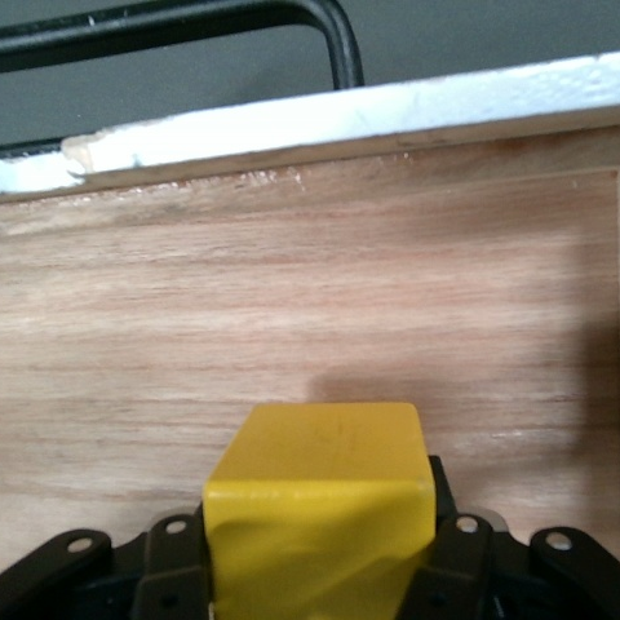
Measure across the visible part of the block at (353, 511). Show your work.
Real size ≈ 4.8 cm
Opposite edges: (203, 511), (435, 511)
Apparent size = 435 − 203 = 232 px
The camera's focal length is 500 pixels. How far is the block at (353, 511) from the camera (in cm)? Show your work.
Depth = focal length × real size ÷ apparent size = 500 × 4.8 ÷ 232 = 10.3 cm
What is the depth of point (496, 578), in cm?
10.1
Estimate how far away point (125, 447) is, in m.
0.199
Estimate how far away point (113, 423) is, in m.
0.197
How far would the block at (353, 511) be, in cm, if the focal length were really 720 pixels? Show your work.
Depth = focal length × real size ÷ apparent size = 720 × 4.8 ÷ 232 = 14.9 cm
